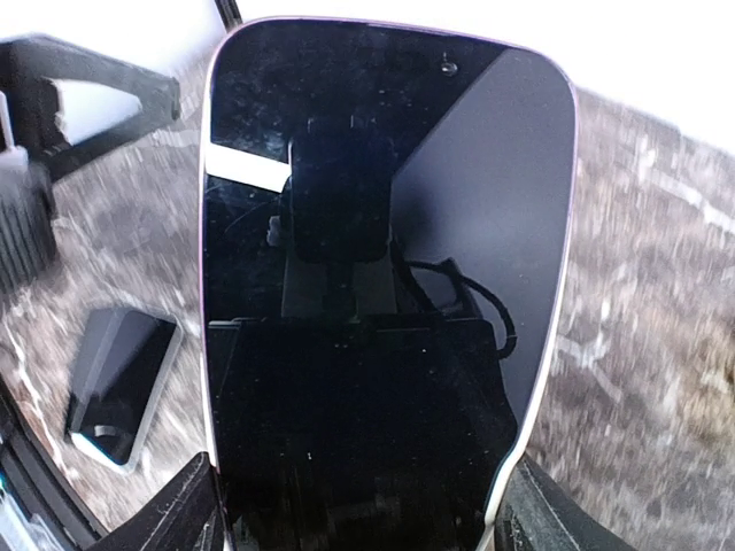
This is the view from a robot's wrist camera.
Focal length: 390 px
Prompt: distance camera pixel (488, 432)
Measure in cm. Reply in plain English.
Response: I'd say 8.2 centimeters.

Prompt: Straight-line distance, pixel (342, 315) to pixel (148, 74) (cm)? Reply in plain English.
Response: About 10.8 centimeters, straight-line.

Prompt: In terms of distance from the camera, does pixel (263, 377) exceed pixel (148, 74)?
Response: no

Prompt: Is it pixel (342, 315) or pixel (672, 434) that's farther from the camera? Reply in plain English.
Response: Pixel (672, 434) is deeper.

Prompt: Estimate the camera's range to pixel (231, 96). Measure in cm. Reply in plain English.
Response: Estimated at 6.5 centimeters.

